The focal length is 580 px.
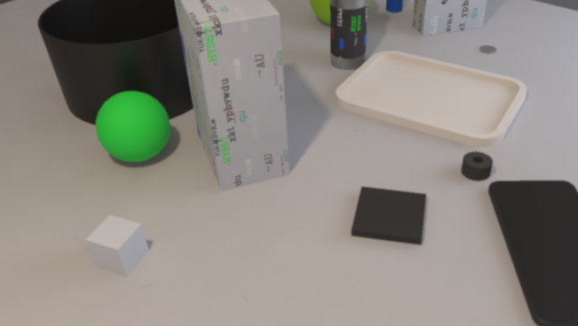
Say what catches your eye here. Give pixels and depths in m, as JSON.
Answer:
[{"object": "pot", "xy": [118, 62], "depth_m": 0.570}, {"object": "tile", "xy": [390, 215], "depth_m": 0.477}, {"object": "gear", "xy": [477, 166], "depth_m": 0.511}, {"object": "ball", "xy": [132, 126], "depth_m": 0.523}]

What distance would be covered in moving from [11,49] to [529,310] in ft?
2.309

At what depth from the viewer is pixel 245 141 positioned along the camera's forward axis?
50.2cm

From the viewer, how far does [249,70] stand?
18.28 inches

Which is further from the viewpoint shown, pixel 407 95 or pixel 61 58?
pixel 407 95

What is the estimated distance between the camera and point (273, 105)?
0.491 metres

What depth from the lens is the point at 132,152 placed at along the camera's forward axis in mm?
534

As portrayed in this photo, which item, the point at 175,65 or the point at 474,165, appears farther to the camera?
the point at 175,65

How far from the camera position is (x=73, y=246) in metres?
0.478

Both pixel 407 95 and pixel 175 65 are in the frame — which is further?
pixel 407 95

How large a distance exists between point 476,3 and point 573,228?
40.1 cm

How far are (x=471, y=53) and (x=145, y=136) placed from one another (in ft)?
1.385

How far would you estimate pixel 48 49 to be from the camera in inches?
23.53

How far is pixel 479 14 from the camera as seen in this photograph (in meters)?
0.763

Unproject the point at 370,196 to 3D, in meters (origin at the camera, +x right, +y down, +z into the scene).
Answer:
(0.071, 0.029, 0.498)

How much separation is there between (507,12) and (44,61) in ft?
2.064

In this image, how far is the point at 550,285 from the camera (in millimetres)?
407

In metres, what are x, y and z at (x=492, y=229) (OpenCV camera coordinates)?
(0.167, 0.055, 0.467)
